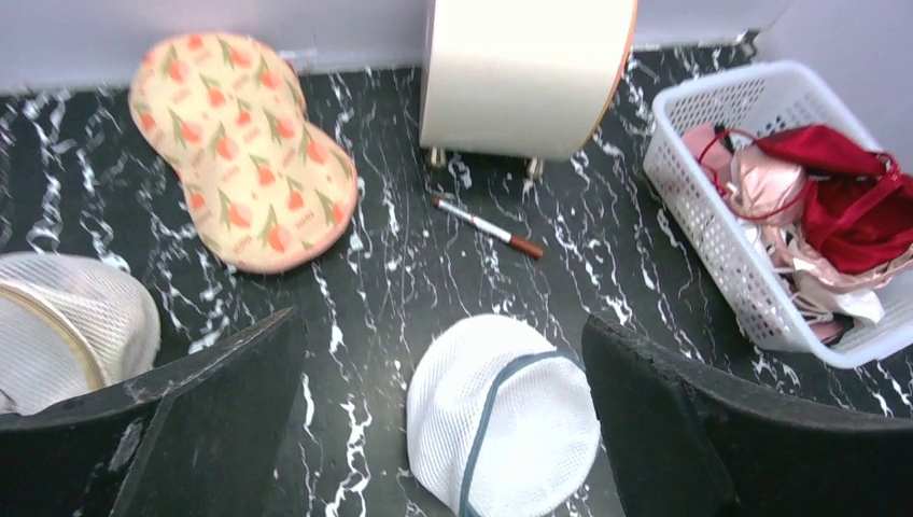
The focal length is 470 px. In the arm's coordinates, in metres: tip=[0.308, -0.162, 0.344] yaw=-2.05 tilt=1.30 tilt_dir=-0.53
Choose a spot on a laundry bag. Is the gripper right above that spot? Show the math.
Laundry bag: pixel (81, 334)
Spot straight below the gripper: (388, 421)
Offset right in the picture ≈ -0.237 m
Offset up in the picture ≈ 0.047 m
Picture right, in the arm's axes = (cos(yaw), sin(yaw)) = (cos(-2.05), sin(-2.05)) = (-0.461, -0.887)
Picture up, in the arm's axes = (-sin(yaw), cos(yaw)) = (0.887, -0.461)
Move = offset right · picture right + offset up · picture up = -0.237 · (-0.461, -0.887) + 0.047 · (0.887, -0.461) = (0.151, 0.189) m
New position = tip + move = (0.308, -0.162) + (0.151, 0.189) = (0.459, 0.027) m
Length of the move = √(0.151² + 0.189²) = 0.242 m
Lined up (within 0.02 m)? 0.242 ≥ 0.02, so no
